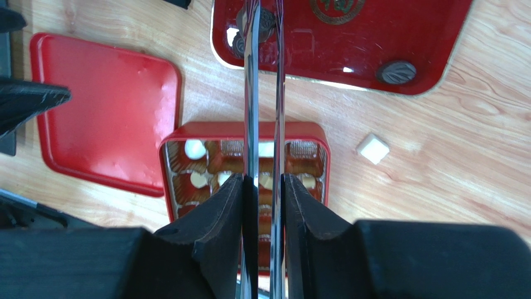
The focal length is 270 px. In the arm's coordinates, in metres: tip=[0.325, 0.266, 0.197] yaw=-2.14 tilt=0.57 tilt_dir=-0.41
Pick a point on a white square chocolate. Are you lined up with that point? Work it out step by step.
White square chocolate: at (373, 148)
Spot straight below the gripper: (278, 116)
Gap right in the picture ≈ 0.109 m
Gap up in the picture ≈ -0.033 m
Picture right, in the arm's axes = (cos(yaw), sin(yaw)) = (cos(-2.14), sin(-2.14)) = (-0.539, -0.842)
Picture up, in the arm's axes = (-sin(yaw), cos(yaw)) = (0.842, -0.539)
Move = gap right · picture right + gap up · picture up = 0.109 · (-0.539, -0.842) + (-0.033) · (0.842, -0.539) = (-0.087, -0.074) m
New position = tip + move = (0.325, 0.266) + (-0.087, -0.074) = (0.238, 0.192) m
Distance to move = √((-0.087)² + (-0.074)²) = 0.114 m
Lined up (within 0.02 m)? 0.114 ≥ 0.02, so no
